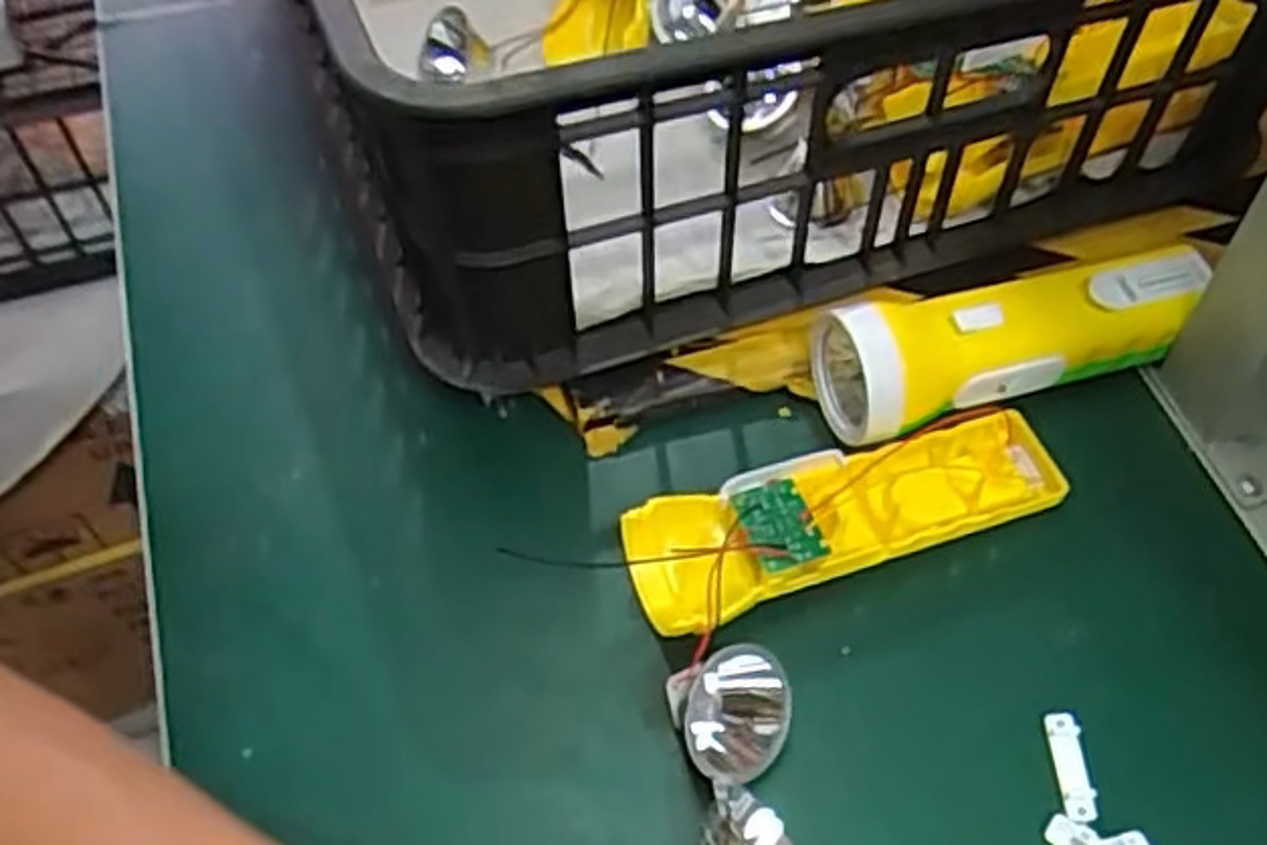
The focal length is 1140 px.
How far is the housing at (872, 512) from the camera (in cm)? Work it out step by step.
Opposite edges: (630, 585), (1035, 433)
Real size ≈ 16.0 cm
Size in the image = √((1035 − 630)² + (585 − 433)²) = 433 px
Depth = focal length × real size ÷ size in the image = 1140 × 16.0 ÷ 433 = 42.1 cm
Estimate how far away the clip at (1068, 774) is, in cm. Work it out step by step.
Opposite edges: (1058, 712), (1085, 824)
Real size ≈ 3.9 cm
Size in the image = √((1085 − 1058)² + (824 − 712)²) = 115 px
Depth = focal length × real size ÷ size in the image = 1140 × 3.9 ÷ 115 = 38.7 cm
